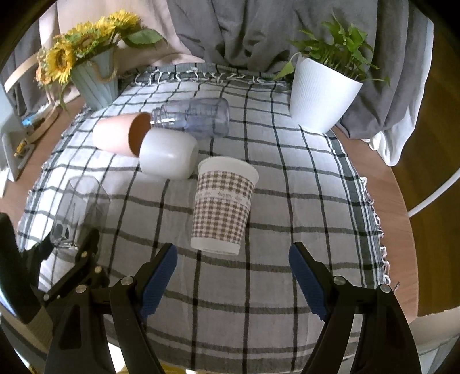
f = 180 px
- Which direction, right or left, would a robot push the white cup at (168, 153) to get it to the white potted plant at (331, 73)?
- right
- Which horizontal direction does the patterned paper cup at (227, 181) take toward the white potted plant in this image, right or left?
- right
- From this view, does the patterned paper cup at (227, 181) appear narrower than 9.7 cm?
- yes
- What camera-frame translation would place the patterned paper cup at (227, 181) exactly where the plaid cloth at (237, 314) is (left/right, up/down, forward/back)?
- right by 1.0 cm, down by 14.7 cm, back by 1.0 cm
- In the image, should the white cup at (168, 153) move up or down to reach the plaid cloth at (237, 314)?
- down
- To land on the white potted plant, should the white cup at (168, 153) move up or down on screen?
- up
